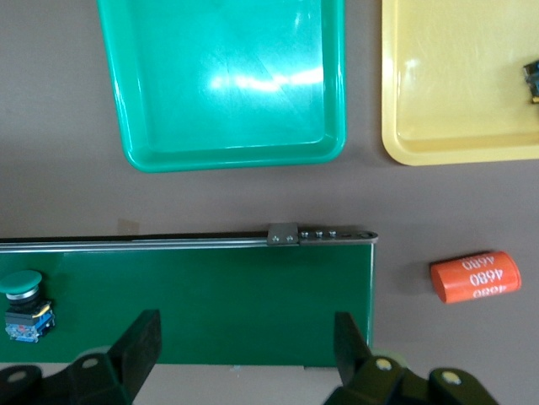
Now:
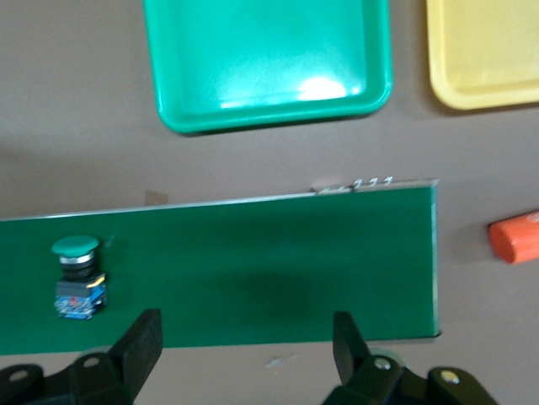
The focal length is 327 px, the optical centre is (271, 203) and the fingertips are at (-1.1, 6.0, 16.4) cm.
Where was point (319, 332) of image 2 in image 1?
[268, 357]
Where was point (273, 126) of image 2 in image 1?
[236, 168]
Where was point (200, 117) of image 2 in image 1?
[166, 158]
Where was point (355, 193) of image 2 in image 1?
[302, 246]
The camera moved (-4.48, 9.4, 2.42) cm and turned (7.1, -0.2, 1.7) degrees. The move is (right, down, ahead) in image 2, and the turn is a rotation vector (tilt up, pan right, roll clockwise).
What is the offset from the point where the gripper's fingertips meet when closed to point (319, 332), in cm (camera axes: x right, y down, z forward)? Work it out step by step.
Same point in image 1: (268, 357)
Lens distortion: small
Corrected for the turn = (268, 357) rotated by (-7.1, 0.2, -1.7) degrees = (274, 410)
Parallax in y = 410 - 332 = 78 px
Pixels from centre = 410 - 203 = 207 px
Depth = (focal length · move down - pixels from centre · move ahead) / parallax = (327 · 9.4 - 207 · 2.42) / 78 = (3073.8 - 500.94) / 78 = 2572.86 / 78 = 33.0 cm
Right of the camera = (x - centre x) · depth / focal length = (319 - 271) · 33.0 / 327 = 4.8 cm
Down from the camera = (y - centre y) · depth / focal length = (332 - 203) · 33.0 / 327 = 13.0 cm
From the fingertips = (right, down, depth) - fingertips = (4.8, 13.0, 33.0) - (-1.1, 6.0, 16.4) = (5.9, 7.0, 16.6) cm
Between the fingers? no
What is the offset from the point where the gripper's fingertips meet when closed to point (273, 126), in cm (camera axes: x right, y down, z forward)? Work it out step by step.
Same point in image 1: (236, 168)
Lens distortion: small
Corrected for the turn = (236, 168) rotated by (-7.1, 0.2, -1.7) degrees = (237, 210)
Parallax in y = 210 - 126 = 84 px
Pixels from centre = 210 - 203 = 7 px
Depth = (focal length · move down - pixels from centre · move ahead) / parallax = (327 · 9.4 - 7 · 2.42) / 84 = (3073.8 - 16.94) / 84 = 3056.86 / 84 = 36.4 cm
Right of the camera = (x - centre x) · depth / focal length = (273 - 271) · 36.4 / 327 = 0.2 cm
Down from the camera = (y - centre y) · depth / focal length = (126 - 203) · 36.4 / 327 = -8.6 cm
From the fingertips = (right, down, depth) - fingertips = (0.2, -8.6, 36.4) - (-1.1, 6.0, 16.4) = (1.3, -14.6, 20.0) cm
Between the fingers? no
